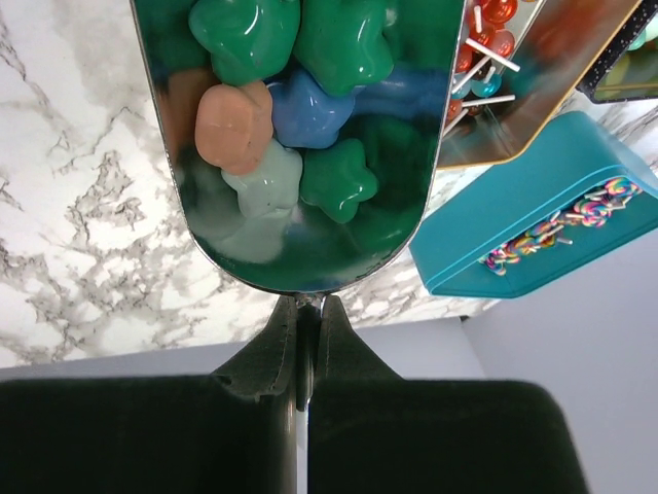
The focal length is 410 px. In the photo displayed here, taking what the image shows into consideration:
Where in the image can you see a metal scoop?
[226,232]

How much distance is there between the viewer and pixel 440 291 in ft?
1.28

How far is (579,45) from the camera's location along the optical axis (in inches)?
7.29

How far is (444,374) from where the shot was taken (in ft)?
2.35

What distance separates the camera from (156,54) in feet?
0.27

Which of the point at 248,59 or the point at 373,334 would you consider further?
the point at 373,334

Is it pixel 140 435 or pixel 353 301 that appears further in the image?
pixel 353 301

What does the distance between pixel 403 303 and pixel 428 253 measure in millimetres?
216

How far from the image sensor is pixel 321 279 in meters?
0.12

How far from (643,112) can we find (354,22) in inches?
13.33

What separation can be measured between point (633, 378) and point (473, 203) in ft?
1.30

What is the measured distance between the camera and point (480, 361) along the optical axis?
0.76m

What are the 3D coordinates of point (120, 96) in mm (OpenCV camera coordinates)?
(-101, -73, 191)

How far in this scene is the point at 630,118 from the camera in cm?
31.9

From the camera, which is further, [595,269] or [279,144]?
[595,269]

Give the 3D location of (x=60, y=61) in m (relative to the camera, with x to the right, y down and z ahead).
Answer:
(-0.116, -0.080, 0.170)

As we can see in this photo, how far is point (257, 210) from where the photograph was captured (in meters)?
0.11

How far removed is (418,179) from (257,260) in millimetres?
49
